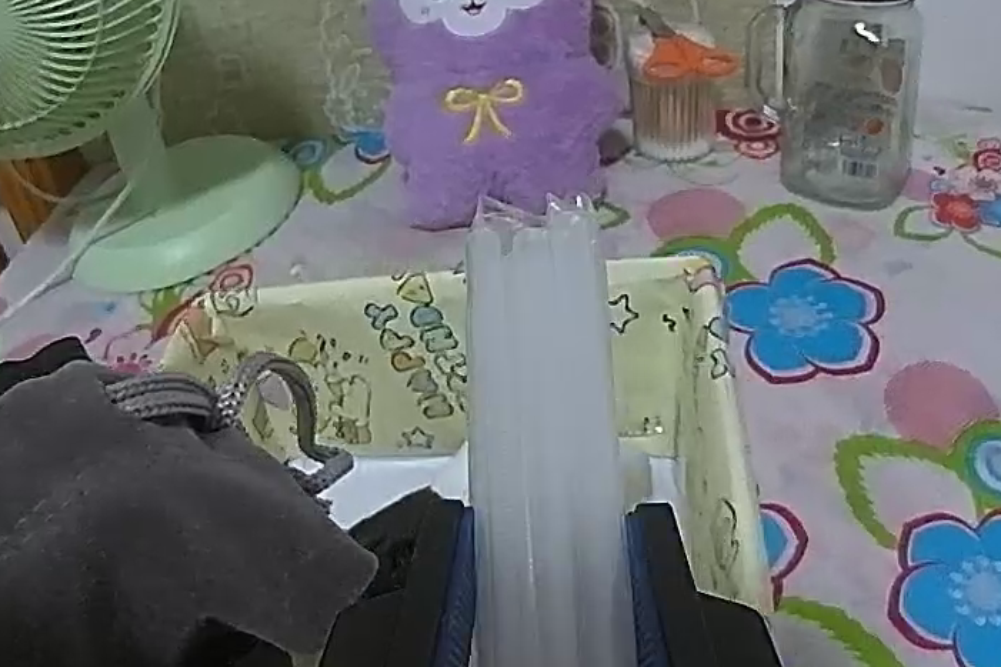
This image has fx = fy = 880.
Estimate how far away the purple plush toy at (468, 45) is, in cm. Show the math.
Actual span ≈ 12.2 cm
Edges: (386, 63), (590, 20)
Apparent span = √((590 - 386)² + (63 - 20)²) = 208 px
Depth = focal length · actual span / apparent span = 880 · 12.2 / 208 = 51.6 cm
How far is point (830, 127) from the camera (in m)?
0.46
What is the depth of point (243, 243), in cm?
52.8
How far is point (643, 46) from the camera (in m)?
0.53
